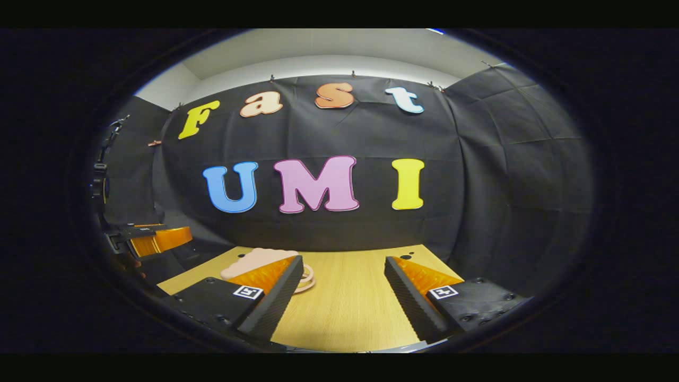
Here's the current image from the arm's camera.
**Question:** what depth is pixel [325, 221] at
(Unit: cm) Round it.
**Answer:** Estimated at 74cm.

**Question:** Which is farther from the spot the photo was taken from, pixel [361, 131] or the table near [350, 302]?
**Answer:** It would be pixel [361, 131].

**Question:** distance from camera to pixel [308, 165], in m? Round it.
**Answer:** Roughly 0.67m from the viewpoint.

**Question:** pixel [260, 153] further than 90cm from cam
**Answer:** no

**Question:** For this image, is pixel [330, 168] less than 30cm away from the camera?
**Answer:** no

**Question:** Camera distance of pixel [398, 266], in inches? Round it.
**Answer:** About 5in.

